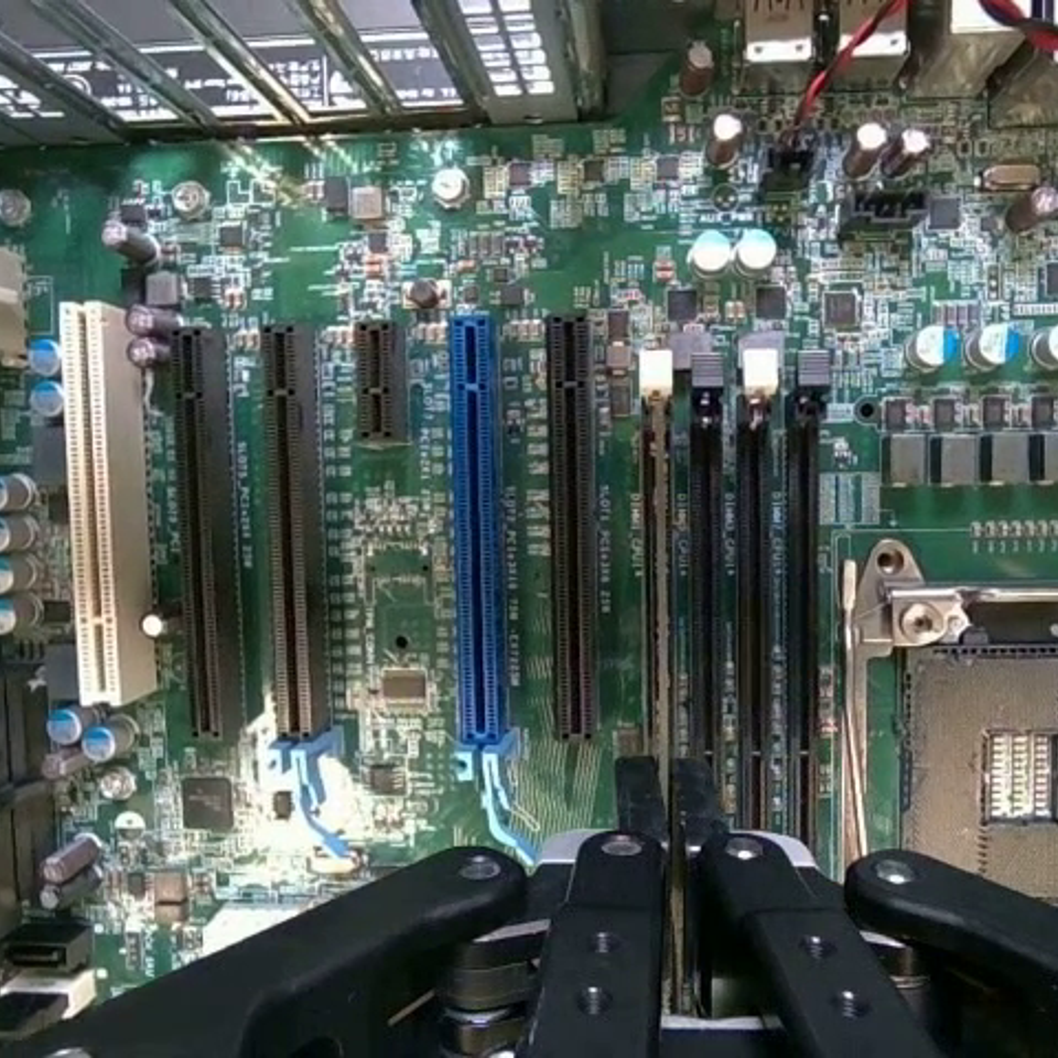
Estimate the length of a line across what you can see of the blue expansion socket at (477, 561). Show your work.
True size: about 9.0 cm
Opposite edges: (470, 313), (483, 745)
Apparent size = sqrt((483 - 470)^2 + (745 - 313)^2) = 432 px
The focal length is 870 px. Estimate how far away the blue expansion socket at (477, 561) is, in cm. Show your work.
Distance from the camera = focal length * true size / apparent size = 870 * 9.0 / 432 = 18.1 cm
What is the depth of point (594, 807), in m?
0.19
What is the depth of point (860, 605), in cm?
18.4
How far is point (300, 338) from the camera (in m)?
0.18
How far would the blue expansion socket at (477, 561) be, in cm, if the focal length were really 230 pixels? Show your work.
Distance from the camera = focal length * true size / apparent size = 230 * 9.0 / 432 = 4.8 cm
